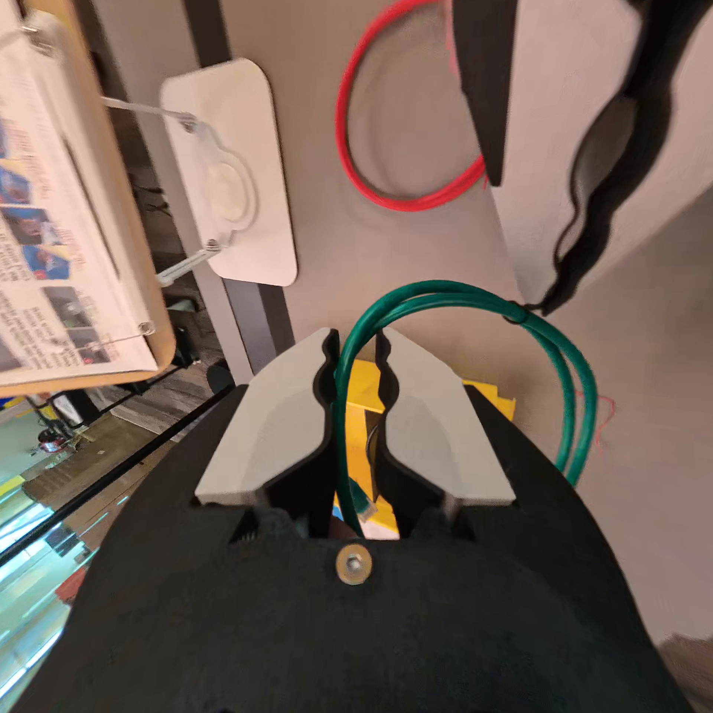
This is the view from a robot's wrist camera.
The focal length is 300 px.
Query: Which is at less depth: pixel (112, 280) or pixel (52, 507)?
Result: Pixel (112, 280).
Query: Tell me the distance between the camera and pixel (94, 371). No need to be exact.
Result: About 31cm.
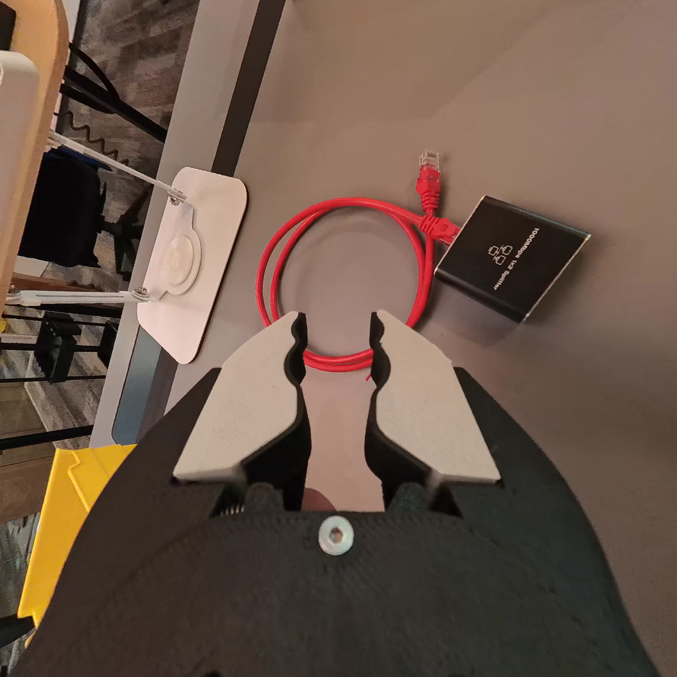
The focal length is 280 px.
Query: Which is at less depth: pixel (150, 92) or pixel (492, 349)?
Result: Pixel (492, 349).
Query: Tell me the distance between the camera and the black switch located at (509, 256). No need to be exact.
Result: About 16cm.
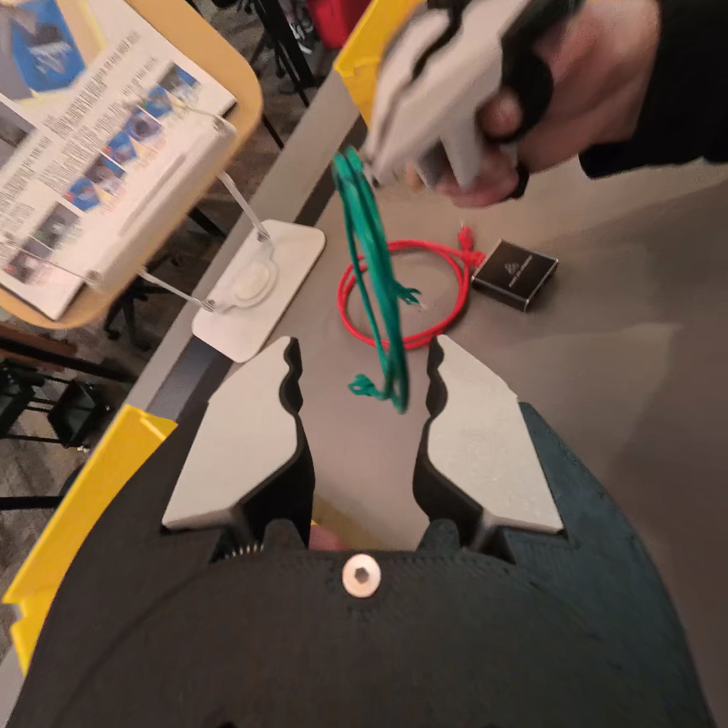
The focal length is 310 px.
Query: Which is at less depth: the counter located at (591, 374) or pixel (355, 93)?
Result: The counter located at (591, 374).
Query: Tell me the distance between the camera and the black switch located at (513, 274). No need to be exact.
Result: About 29cm.
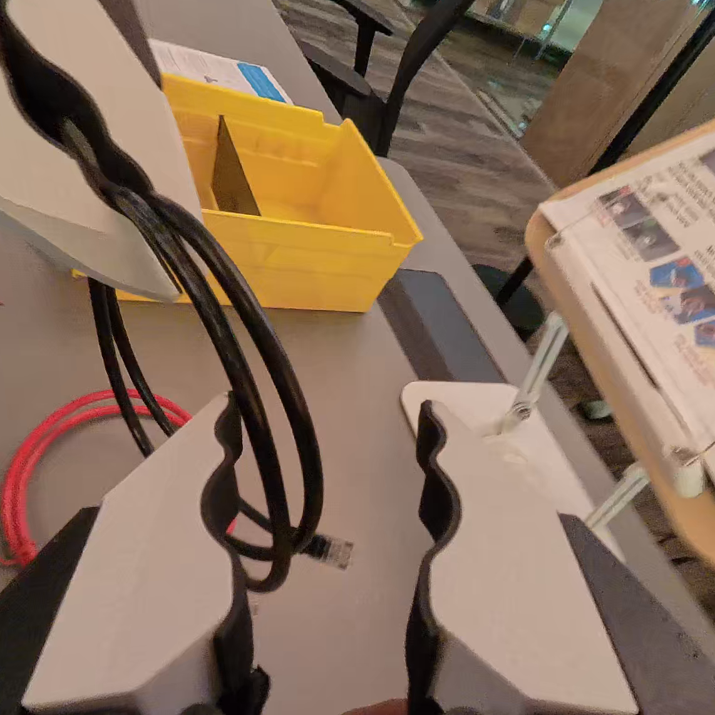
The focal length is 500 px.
Query: Which is at less depth: pixel (598, 703) or pixel (3, 476)?
Result: Pixel (598, 703).
Query: Tell me the distance between the camera and pixel (238, 620). No need to be exact.
Result: About 7cm.
